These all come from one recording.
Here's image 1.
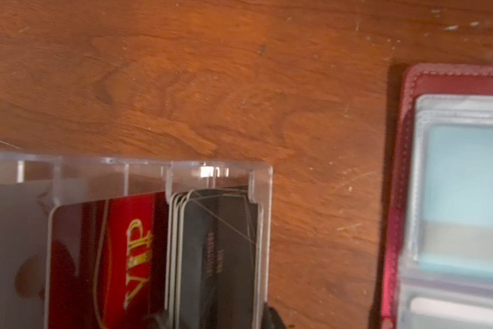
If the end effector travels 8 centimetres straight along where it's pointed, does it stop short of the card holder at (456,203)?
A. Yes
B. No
B
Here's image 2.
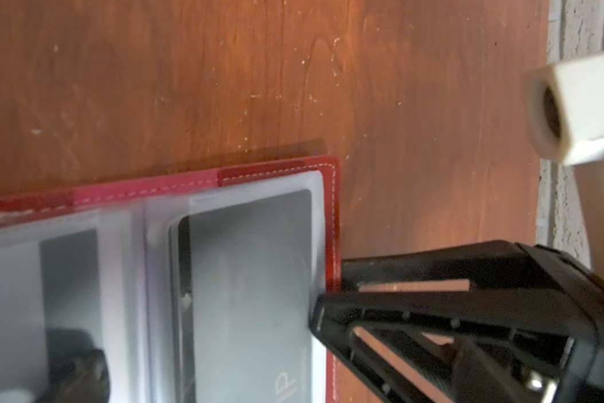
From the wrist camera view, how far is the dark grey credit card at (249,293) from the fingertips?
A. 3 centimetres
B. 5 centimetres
A
